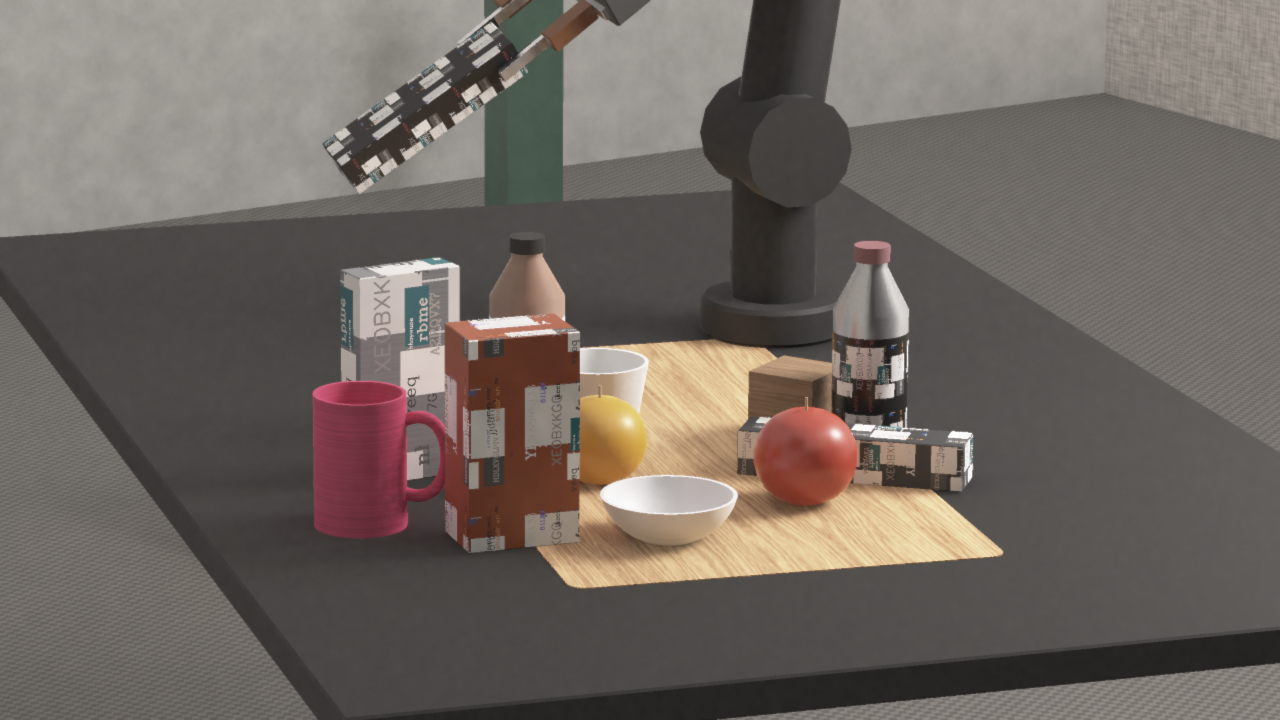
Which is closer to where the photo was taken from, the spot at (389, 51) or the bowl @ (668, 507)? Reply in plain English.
When the spot at (389, 51) and the bowl @ (668, 507) are compared by distance to the camera, the closer is the bowl @ (668, 507).

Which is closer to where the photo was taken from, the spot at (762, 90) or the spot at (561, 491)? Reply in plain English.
When the spot at (762, 90) and the spot at (561, 491) are compared by distance to the camera, the closer is the spot at (561, 491).

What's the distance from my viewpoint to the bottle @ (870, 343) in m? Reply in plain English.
Relative to the camera, the bottle @ (870, 343) sits at a depth of 3.79 m.

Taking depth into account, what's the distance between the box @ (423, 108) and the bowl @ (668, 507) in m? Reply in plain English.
The 3D distance between the box @ (423, 108) and the bowl @ (668, 507) comes to 0.55 m.

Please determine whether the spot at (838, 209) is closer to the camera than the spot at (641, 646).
No

